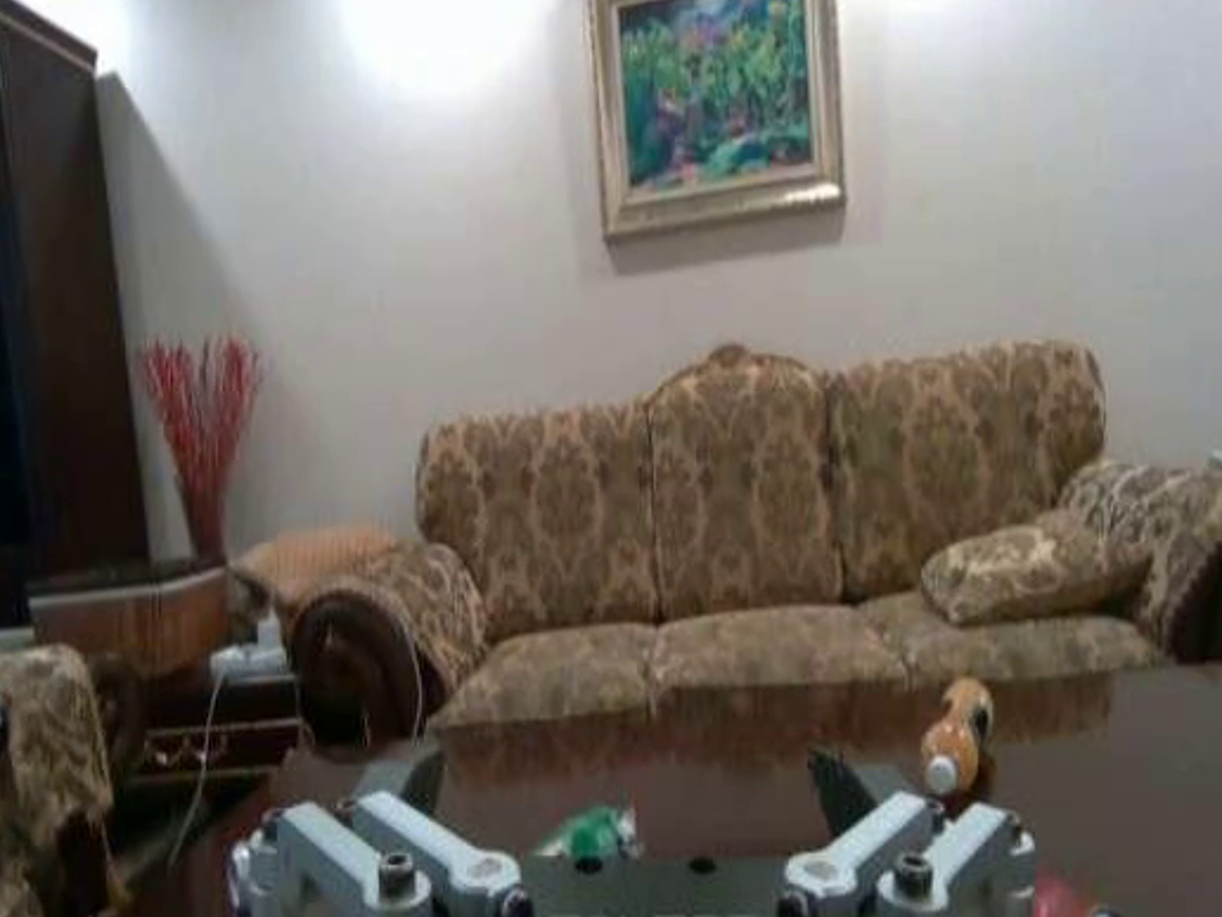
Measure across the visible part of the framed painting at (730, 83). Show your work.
Real span ≈ 78.1 cm
Edge pixels: (596, 94), (837, 76)
Span in the image = √((837 − 596)² + (94 − 76)²) = 242 px
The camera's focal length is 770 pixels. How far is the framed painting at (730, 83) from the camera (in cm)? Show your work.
Depth = focal length × real span / span in the image = 770 × 78.1 / 242 = 248.5 cm
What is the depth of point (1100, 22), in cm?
237.5
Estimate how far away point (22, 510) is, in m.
2.500
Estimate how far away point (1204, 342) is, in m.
2.401
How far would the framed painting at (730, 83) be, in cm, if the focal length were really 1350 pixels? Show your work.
Depth = focal length × real span / span in the image = 1350 × 78.1 / 242 = 435.7 cm
